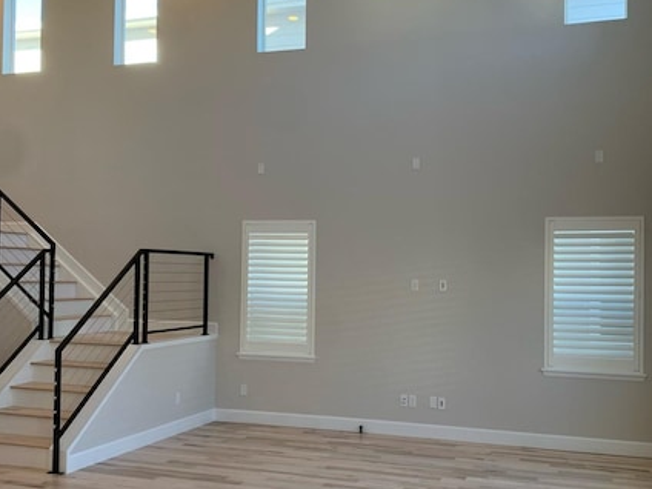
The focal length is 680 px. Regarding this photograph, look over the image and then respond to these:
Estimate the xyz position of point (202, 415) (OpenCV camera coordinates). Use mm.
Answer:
(-1333, 1857, 7327)

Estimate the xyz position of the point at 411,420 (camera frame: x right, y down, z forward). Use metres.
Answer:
(0.87, 1.79, 6.74)

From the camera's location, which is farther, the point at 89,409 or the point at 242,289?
the point at 242,289

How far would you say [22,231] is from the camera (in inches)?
334

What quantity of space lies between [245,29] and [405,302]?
3524 millimetres

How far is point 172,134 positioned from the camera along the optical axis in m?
7.93

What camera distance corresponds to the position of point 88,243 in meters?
8.20

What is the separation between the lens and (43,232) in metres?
8.35

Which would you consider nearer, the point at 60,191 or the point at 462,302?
the point at 462,302

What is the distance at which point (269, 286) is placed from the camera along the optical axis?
7389 millimetres

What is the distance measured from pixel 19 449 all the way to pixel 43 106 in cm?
446

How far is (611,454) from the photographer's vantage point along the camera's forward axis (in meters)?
5.97

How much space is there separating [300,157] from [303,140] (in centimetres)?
18

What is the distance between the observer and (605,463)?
224 inches

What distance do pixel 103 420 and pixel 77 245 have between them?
9.61 ft

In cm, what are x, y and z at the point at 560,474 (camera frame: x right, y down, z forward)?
(193, 190, 538)

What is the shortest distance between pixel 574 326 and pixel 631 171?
5.01 ft

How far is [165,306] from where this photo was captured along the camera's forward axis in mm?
7666

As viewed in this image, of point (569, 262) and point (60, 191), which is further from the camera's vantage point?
point (60, 191)

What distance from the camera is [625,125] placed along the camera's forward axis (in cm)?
615

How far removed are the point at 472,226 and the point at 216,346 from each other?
312 centimetres
